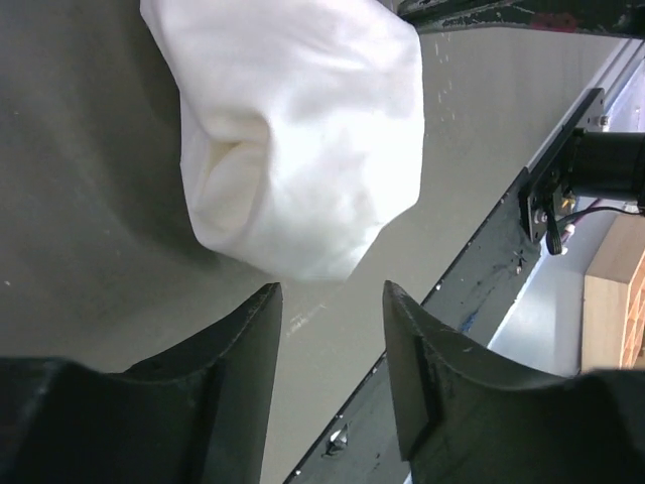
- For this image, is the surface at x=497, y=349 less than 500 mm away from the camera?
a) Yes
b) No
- a)
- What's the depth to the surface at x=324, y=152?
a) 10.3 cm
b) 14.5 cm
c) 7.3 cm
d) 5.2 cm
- a)
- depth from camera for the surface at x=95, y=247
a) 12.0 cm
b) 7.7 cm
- a)
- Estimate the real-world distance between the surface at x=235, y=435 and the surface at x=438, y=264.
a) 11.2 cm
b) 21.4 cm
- b)
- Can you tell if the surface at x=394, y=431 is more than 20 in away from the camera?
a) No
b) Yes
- a)
